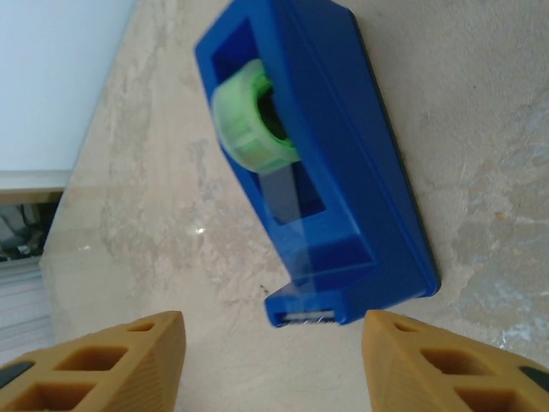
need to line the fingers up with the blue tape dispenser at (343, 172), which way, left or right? right
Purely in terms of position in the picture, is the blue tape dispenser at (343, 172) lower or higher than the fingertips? Higher
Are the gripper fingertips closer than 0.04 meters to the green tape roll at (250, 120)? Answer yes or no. No
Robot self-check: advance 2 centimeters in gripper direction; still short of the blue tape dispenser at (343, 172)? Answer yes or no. Yes
